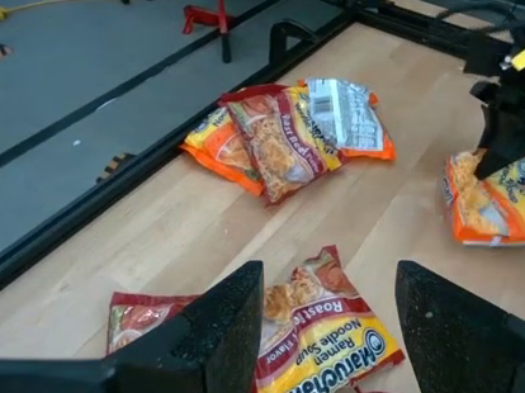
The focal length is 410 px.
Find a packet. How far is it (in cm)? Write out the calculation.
Position in the image: (327, 340)
Endpoints: (272, 286), (333, 391)
Apparent size = sqrt((333 - 272)^2 + (391 - 286)^2) = 121 px
Actual size ≈ 9.4 cm
Depth = focal length * actual size / apparent size = 410 * 9.4 / 121 = 31.9 cm
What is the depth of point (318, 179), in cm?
48.1
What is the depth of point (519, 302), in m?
0.392
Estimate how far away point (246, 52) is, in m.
2.266
